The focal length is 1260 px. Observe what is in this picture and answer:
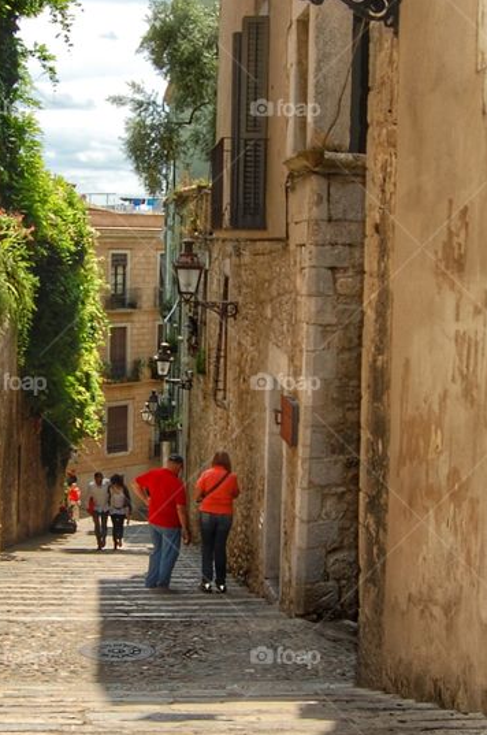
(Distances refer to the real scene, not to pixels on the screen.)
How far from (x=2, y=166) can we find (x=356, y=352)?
9.85 m

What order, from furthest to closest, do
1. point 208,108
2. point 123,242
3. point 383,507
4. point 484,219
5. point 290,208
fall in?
point 123,242 → point 208,108 → point 290,208 → point 383,507 → point 484,219

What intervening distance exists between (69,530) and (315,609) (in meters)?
16.2

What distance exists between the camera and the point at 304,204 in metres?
10.2

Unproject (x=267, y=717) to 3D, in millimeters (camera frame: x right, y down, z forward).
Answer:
(91, 1384, 5081)

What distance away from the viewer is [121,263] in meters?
37.4

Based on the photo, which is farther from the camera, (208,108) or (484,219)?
(208,108)

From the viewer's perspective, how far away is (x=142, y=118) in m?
27.3

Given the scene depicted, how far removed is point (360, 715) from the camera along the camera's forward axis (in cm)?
519

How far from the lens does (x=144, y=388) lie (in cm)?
3786

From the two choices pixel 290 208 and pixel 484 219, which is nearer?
pixel 484 219

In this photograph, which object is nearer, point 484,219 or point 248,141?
point 484,219

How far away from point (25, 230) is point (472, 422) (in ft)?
38.1

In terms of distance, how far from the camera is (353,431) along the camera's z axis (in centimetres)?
1034

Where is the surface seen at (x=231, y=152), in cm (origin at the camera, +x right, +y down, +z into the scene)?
(-12, -211, 1227)

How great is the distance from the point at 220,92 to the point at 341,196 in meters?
8.08

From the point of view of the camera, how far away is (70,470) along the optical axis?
102ft

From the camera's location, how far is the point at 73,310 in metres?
20.2

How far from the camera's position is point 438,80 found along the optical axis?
6.42 metres

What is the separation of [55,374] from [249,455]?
8068 mm

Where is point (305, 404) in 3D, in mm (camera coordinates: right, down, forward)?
(495, 290, 10197)

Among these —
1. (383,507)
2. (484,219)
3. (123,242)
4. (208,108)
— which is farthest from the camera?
(123,242)

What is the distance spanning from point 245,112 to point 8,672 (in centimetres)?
664
